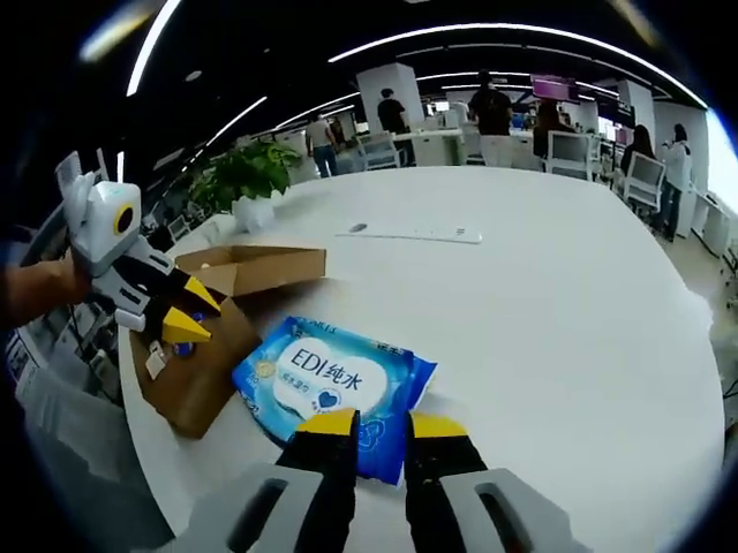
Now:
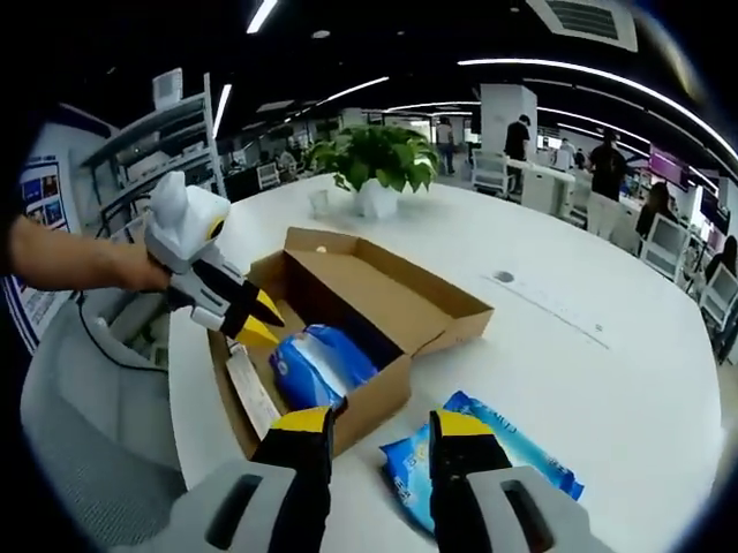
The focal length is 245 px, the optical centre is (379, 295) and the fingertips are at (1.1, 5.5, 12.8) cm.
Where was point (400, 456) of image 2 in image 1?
[242, 376]
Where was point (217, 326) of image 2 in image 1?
[139, 327]
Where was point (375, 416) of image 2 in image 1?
[232, 357]
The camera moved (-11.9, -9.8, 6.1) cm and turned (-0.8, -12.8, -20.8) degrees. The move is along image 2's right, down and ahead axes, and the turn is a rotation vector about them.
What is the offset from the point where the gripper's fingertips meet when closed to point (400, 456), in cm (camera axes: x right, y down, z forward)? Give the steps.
Match in image 1: (242, 376)
Lens distortion: too large to triangulate
Depth by eye ~ 16.4 cm
Right of the camera ~ 1.7 cm
Down from the camera ~ 12.8 cm
From the fingertips = (right, down, depth) - fingertips = (1.7, 12.8, 16.4) - (1.1, 5.5, 12.8) = (0.6, 7.3, 3.6) cm
Between the fingers? no
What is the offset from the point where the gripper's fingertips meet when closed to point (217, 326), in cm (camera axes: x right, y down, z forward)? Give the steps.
Match in image 1: (139, 327)
Lens distortion: too large to triangulate
Depth by eye ~ 19.4 cm
Right of the camera ~ -15.4 cm
Down from the camera ~ 2.9 cm
From the fingertips = (right, down, depth) - fingertips = (-15.4, 2.9, 19.4) - (1.1, 5.5, 12.8) = (-16.5, -2.6, 6.6) cm
Between the fingers? no
